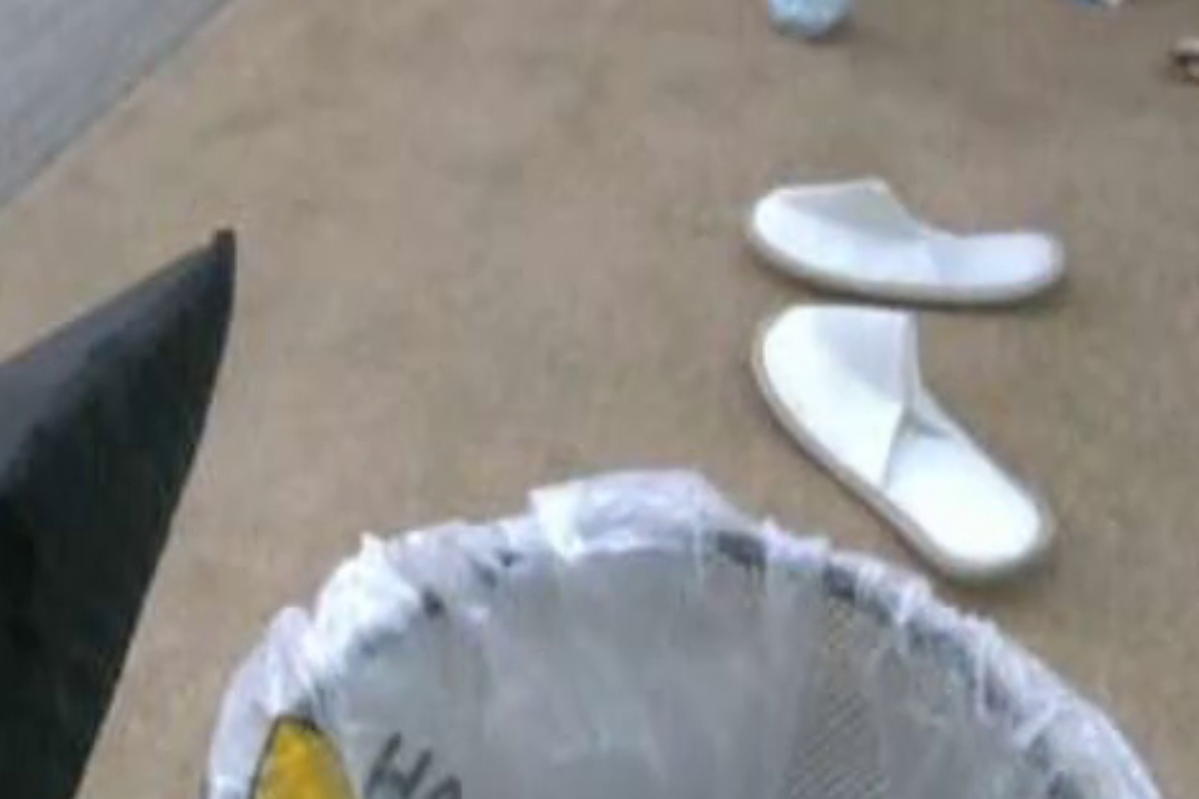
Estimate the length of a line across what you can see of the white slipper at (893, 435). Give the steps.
Physical span ≈ 22.2 cm
Endpoints: (802, 306), (993, 577)
Span in the image = √((993 - 802)² + (577 - 306)²) = 332 px
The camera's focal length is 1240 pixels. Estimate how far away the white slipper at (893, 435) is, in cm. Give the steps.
Depth = focal length · physical span / span in the image = 1240 · 22.2 / 332 = 82.9 cm
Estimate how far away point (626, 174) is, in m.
1.15
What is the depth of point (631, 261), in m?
1.03
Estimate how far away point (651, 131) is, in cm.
120.5
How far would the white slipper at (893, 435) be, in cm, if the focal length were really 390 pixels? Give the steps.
Depth = focal length · physical span / span in the image = 390 · 22.2 / 332 = 26.1 cm
